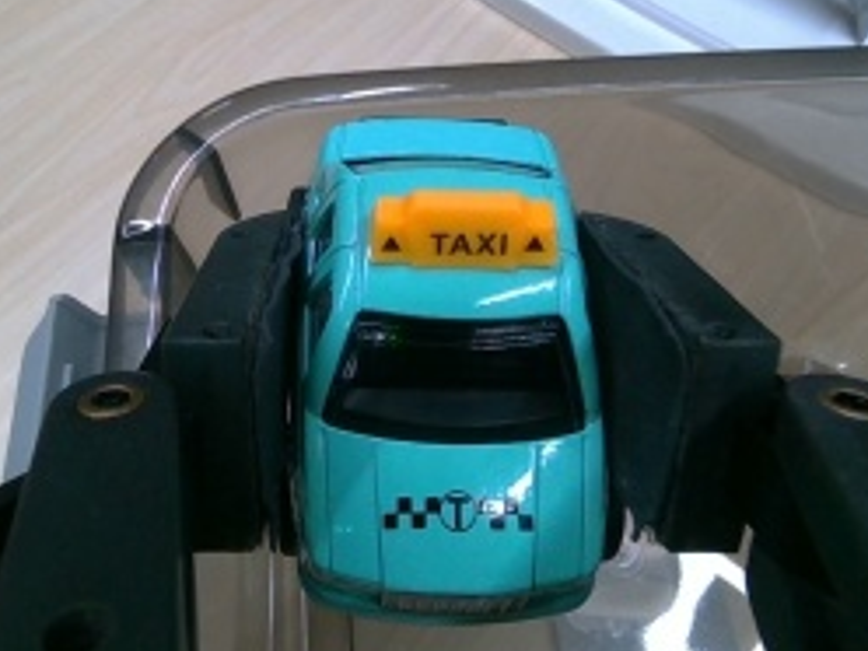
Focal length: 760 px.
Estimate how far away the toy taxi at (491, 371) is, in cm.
8.5
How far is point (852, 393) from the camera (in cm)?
7.0
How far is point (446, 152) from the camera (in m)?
0.100
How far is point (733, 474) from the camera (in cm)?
7.5
